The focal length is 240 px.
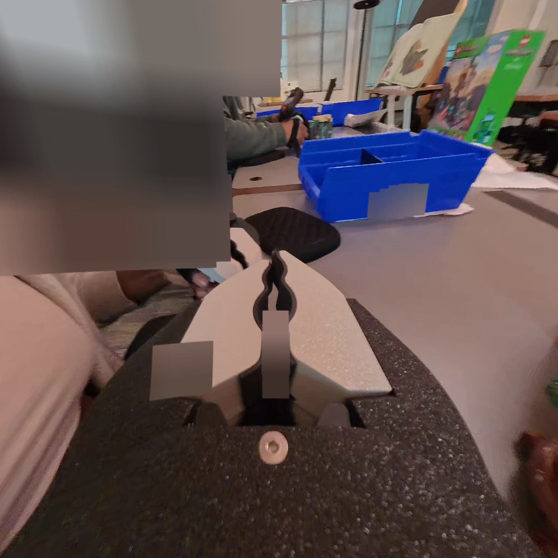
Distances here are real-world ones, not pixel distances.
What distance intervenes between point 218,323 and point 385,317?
24.1 centimetres

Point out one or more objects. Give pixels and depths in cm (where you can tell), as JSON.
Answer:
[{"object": "blue bin", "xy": [393, 176]}, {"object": "grey table", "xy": [425, 287], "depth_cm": 31.3}, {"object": "green box", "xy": [494, 88], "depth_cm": 64.2}]

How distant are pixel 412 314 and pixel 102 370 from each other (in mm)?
351

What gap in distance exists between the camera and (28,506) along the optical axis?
0.147 metres

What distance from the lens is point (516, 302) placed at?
0.931 feet

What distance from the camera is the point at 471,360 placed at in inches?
9.07

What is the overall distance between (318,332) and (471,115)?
0.931 metres

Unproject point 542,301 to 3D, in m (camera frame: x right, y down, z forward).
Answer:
(0.298, 0.025, 0.283)

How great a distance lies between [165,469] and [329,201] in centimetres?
43.9

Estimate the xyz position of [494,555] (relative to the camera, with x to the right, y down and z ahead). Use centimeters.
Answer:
(3.3, 4.2, 3.8)

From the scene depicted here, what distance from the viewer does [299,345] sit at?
0.249 feet

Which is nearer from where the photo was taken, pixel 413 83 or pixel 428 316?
pixel 428 316

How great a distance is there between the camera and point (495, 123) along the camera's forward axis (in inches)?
27.37

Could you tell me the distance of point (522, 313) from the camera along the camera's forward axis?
0.270 m

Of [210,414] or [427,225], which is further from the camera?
[427,225]

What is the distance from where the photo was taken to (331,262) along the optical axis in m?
0.369

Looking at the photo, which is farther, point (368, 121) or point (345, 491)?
point (368, 121)

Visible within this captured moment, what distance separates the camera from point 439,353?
23.8cm
